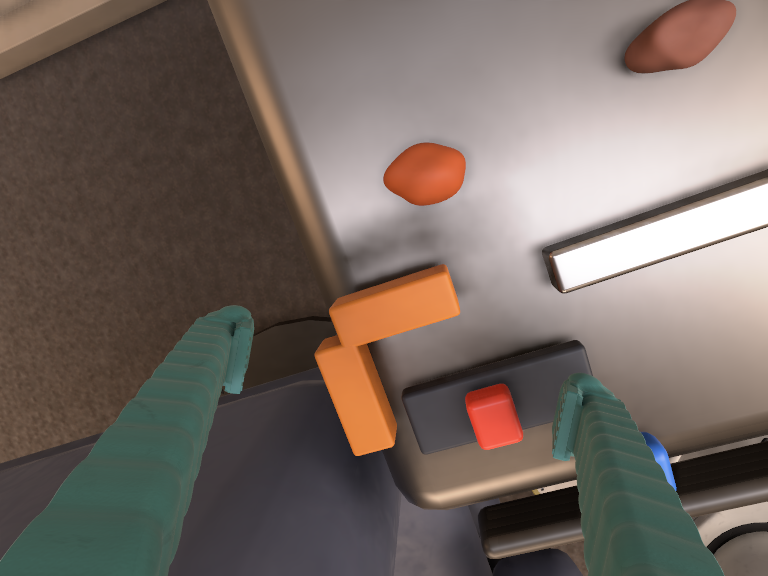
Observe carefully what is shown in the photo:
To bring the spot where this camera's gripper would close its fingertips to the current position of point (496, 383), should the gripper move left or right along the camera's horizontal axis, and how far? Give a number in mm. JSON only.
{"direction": "right", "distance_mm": 66}

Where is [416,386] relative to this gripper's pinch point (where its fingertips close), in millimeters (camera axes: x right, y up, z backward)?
(12, -16, -41)

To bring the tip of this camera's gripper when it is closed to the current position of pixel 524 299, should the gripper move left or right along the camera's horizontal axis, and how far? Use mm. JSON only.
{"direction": "right", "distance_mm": 88}

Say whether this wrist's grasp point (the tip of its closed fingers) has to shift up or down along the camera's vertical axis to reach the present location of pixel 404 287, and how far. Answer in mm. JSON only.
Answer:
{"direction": "up", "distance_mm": 55}

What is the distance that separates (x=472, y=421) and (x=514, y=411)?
2.7cm

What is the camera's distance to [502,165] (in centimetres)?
31.2

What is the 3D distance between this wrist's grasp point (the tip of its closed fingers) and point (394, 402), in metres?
0.070

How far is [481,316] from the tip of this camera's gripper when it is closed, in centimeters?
7.8

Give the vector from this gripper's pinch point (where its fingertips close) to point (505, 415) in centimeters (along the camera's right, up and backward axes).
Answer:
(6.6, -2.6, -0.2)

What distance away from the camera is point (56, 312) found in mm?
1608

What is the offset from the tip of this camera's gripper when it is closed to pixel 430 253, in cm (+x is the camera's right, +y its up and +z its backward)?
(2.2, 7.9, -3.2)

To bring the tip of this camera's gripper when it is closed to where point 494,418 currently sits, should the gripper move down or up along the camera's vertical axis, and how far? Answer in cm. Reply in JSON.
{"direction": "down", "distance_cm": 2.8}

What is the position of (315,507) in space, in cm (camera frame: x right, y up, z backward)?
(-5.6, -17.9, -38.2)

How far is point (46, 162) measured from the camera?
1.490m

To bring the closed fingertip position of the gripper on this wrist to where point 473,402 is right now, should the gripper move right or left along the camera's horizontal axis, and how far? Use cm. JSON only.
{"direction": "right", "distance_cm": 4.7}

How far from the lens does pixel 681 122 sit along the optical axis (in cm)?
29.5

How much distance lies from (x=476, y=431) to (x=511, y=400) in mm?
31

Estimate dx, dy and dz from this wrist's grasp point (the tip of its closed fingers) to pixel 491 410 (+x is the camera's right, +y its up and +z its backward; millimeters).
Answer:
(57, -23, -2)

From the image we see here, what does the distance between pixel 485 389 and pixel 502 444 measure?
0.036m

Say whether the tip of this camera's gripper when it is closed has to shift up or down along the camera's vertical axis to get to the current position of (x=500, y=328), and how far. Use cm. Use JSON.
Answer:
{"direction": "up", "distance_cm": 2.6}
